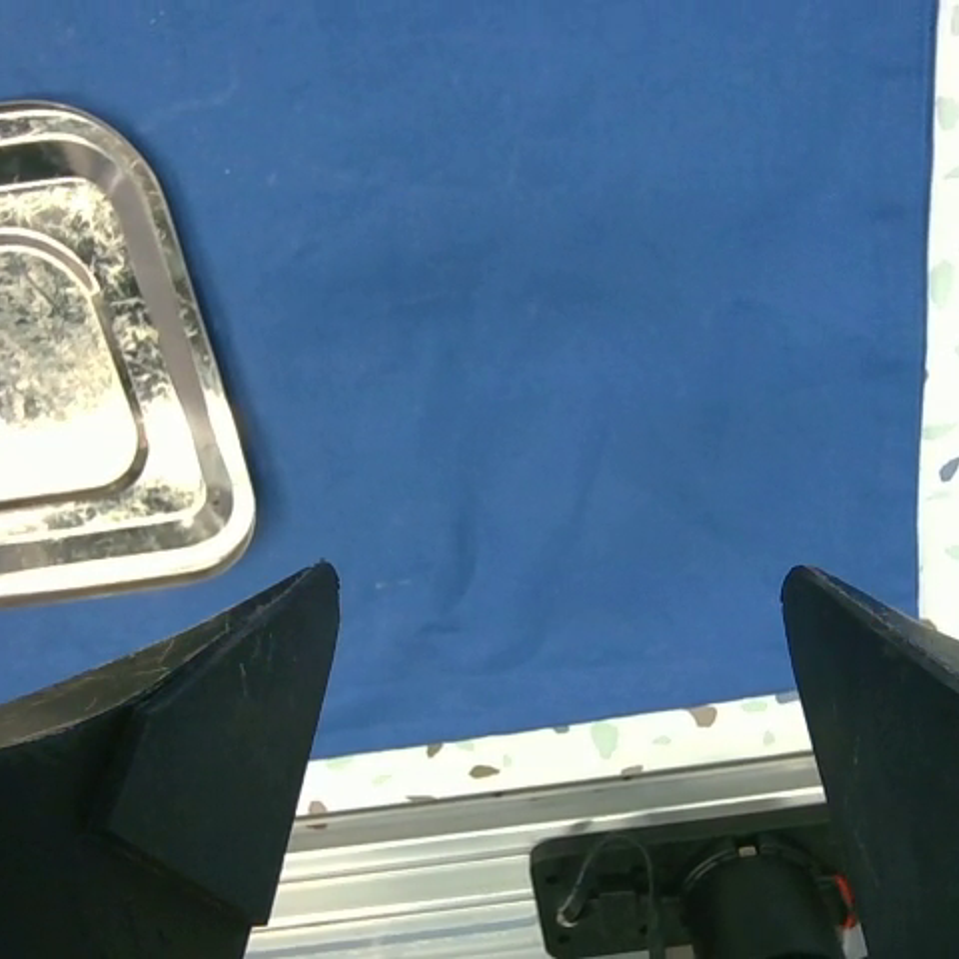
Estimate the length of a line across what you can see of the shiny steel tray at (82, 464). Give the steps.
Real size ≈ 17.1 cm
Opposite edges: (82, 114), (82, 592)
Size in the image = 592 − 114 = 478 px
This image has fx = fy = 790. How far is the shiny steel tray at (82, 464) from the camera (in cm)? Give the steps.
Distance from the camera = focal length × real size ÷ size in the image = 790 × 17.1 ÷ 478 = 28.3 cm
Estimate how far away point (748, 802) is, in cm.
36.3
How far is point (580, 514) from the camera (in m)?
0.299
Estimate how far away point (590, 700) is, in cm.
33.4
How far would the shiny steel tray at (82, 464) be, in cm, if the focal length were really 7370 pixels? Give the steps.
Distance from the camera = focal length × real size ÷ size in the image = 7370 × 17.1 ÷ 478 = 263.7 cm
